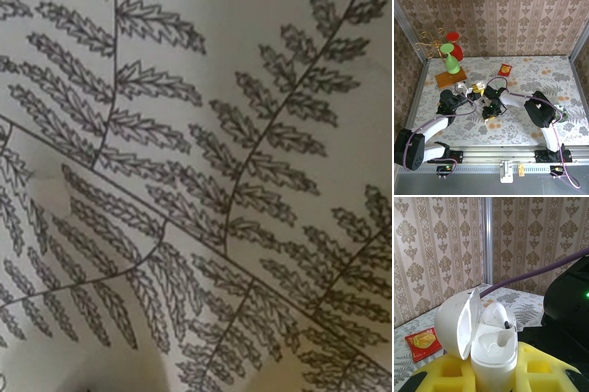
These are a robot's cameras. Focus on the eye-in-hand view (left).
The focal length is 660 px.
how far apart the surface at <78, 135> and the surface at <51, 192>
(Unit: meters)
about 0.010 m
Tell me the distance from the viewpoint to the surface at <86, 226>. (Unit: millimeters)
about 91 mm
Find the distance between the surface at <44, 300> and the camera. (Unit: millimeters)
about 99 mm
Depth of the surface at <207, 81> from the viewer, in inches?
about 3.0 in
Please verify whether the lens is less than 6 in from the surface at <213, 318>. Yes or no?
yes
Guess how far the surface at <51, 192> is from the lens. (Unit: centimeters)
about 9.1 cm
